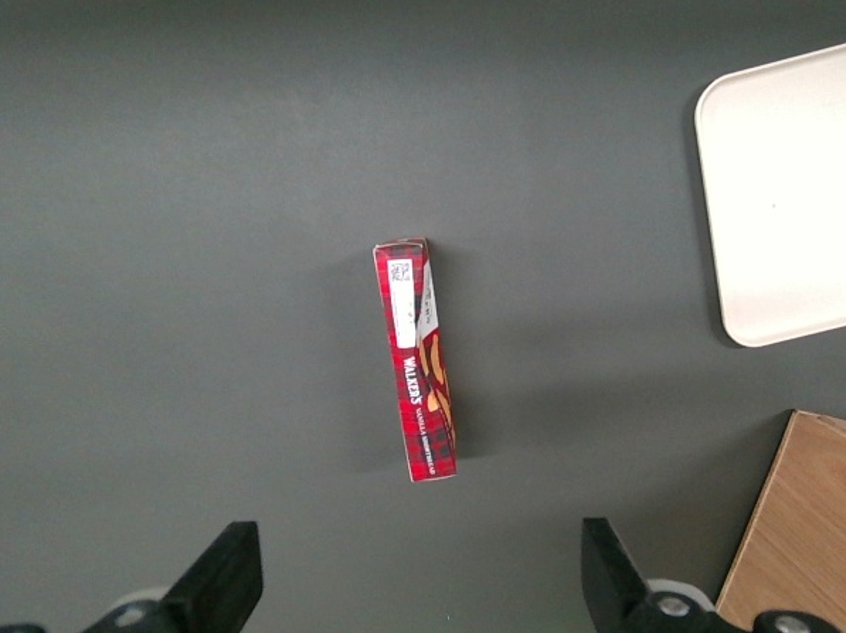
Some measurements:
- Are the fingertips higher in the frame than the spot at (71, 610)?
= yes
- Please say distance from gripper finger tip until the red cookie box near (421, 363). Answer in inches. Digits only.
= 12.5
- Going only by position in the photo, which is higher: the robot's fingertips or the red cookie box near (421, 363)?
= the red cookie box near (421, 363)
